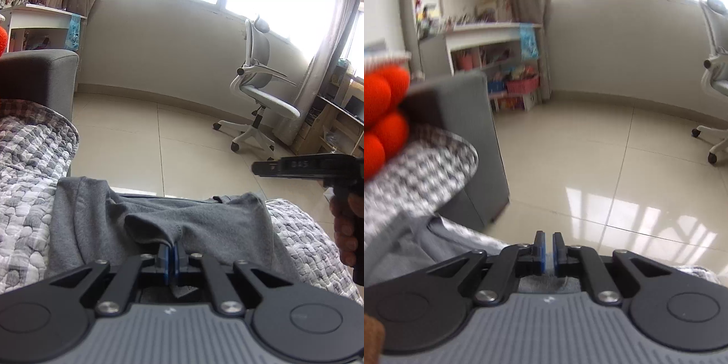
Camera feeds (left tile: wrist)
Tell me if pixel (319,236) is farther away than the white office chair at pixel (257,92). Return a boolean.
false
How far from the camera would you say pixel (300,152) is? No need to be exact.
195 cm
what's the real distance the wooden desk at pixel (341,118) to the white office chair at pixel (257,92)
No need to be exact.
124 cm
Please identify which of the wooden desk at pixel (341,118) and pixel (310,260) is nearest the camera.
pixel (310,260)
